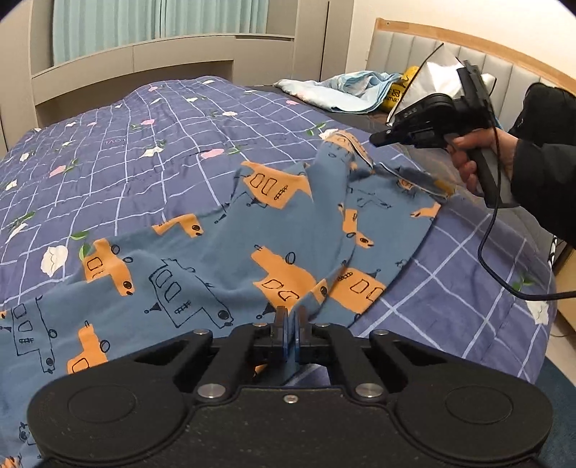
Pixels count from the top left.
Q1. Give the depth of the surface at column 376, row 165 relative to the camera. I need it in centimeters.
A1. 39.5 cm

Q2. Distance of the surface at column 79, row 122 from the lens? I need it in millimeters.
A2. 670 mm

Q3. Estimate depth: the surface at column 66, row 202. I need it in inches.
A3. 11.6 in

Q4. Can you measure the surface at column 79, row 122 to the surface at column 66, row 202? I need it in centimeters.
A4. 69.4 cm

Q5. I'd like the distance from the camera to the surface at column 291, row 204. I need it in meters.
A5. 0.231 m

